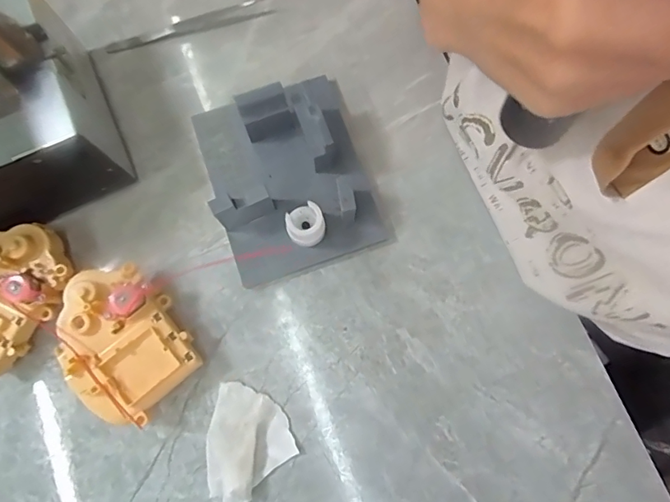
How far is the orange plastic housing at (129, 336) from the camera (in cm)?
29.9
